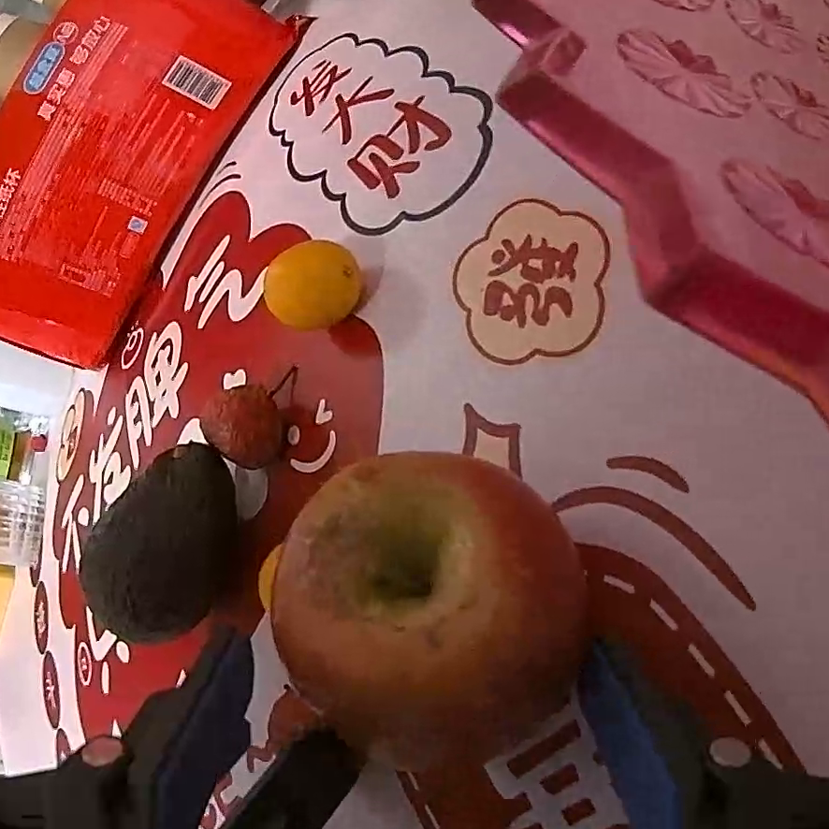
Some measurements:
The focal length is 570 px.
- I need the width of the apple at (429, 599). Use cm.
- That'd be about 5.7 centimeters.
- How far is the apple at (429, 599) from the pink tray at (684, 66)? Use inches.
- About 4.5 inches apart.
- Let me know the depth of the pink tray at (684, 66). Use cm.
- Close to 8.1 centimeters.
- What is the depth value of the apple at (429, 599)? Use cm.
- I'd estimate 9.6 centimeters.
